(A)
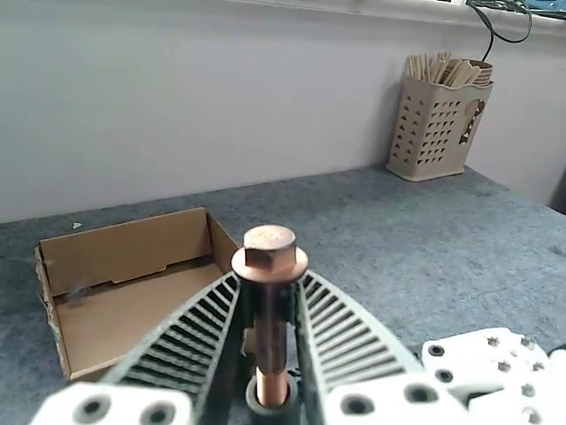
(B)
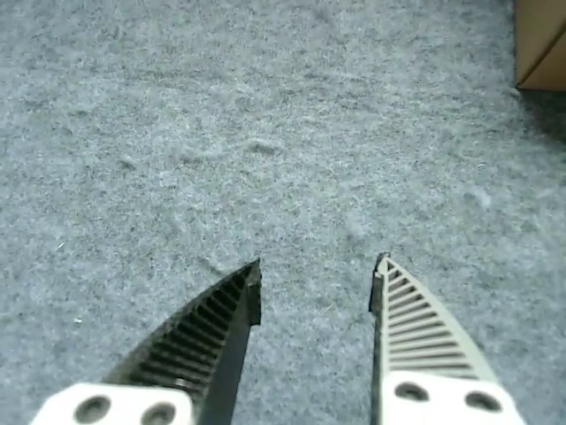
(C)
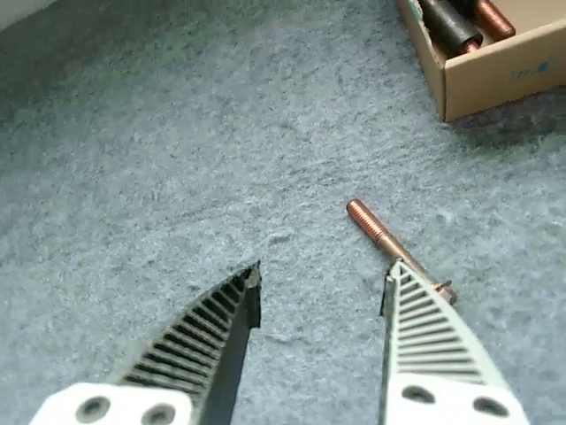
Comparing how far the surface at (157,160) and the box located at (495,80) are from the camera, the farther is the surface at (157,160).
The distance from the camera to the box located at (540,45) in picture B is 0.156 meters.
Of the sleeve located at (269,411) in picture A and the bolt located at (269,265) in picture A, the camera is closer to the bolt.
